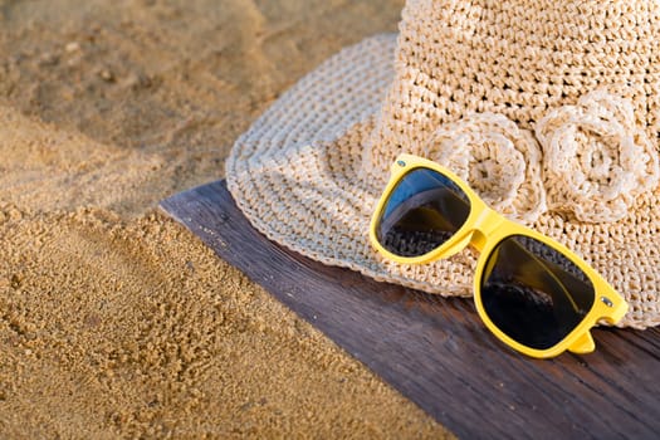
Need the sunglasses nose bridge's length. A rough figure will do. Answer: 2 centimeters
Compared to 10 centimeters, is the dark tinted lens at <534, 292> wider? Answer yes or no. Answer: No
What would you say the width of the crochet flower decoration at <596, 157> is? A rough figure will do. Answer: 7 centimeters
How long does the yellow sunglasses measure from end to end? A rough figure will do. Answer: 14 centimeters
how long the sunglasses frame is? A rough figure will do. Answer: 14 centimeters
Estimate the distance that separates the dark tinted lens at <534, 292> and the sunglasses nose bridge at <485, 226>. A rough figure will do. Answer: 4 centimeters
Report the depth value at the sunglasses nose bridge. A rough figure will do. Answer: 63 centimeters
